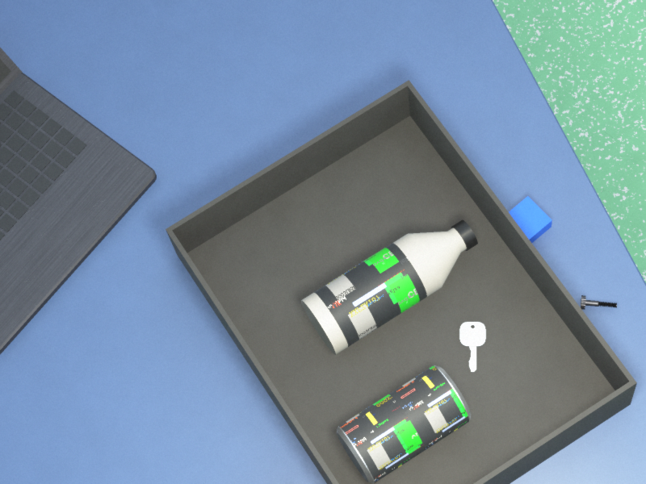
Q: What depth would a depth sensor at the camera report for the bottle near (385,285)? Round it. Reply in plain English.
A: The bottle near (385,285) sits about 1.7 metres away.
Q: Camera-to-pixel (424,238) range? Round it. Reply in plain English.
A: Roughly 1.7 metres.
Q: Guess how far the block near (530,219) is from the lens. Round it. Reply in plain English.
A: I'd estimate 1.8 metres.
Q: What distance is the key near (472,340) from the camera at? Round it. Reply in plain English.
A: The key near (472,340) sits about 1.8 metres away.
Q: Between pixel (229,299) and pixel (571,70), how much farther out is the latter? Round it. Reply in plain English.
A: 1.0 metres farther.
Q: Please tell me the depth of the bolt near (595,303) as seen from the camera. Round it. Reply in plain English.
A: Its depth is about 1.8 metres.
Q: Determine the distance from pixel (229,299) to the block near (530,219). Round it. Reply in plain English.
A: Looks like 0.3 metres.
